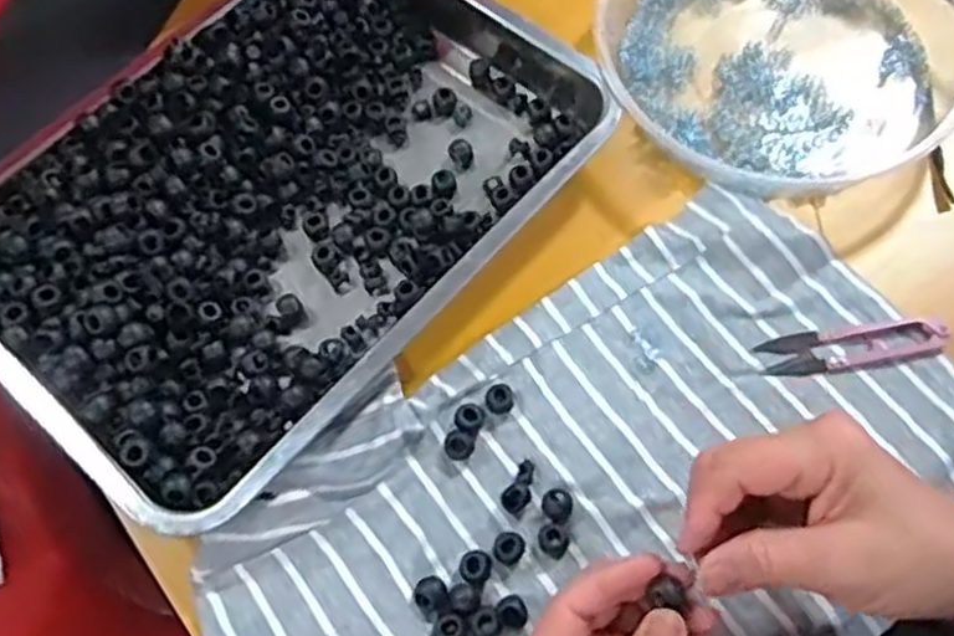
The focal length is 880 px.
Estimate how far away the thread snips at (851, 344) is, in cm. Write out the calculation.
Edge pixels: (759, 357), (949, 336)
Actual size ≈ 10.3 cm
Size in pixels = √((949 - 759)² + (357 - 336)²) = 191 px
Distance from the camera = focal length · actual size / size in pixels = 880 · 10.3 / 191 = 47.5 cm
